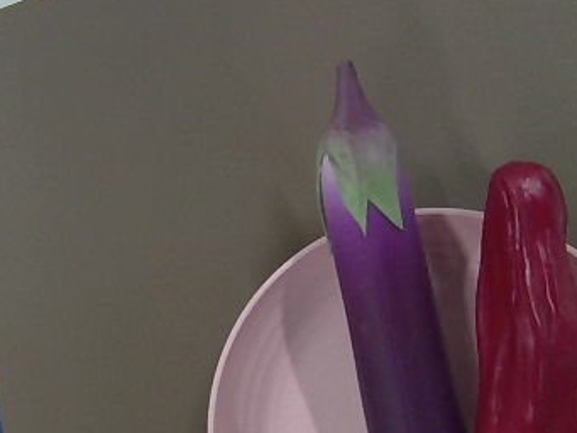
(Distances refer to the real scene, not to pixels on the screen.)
Q: The spot at <417, 46> to the spot at <484, 352>, how far?
A: 16.6cm
Q: The spot at <444, 134> to the spot at <422, 362>, how far?
A: 12.6cm
Q: The spot at <403, 137> to the spot at <302, 80>, how far?
A: 5.9cm
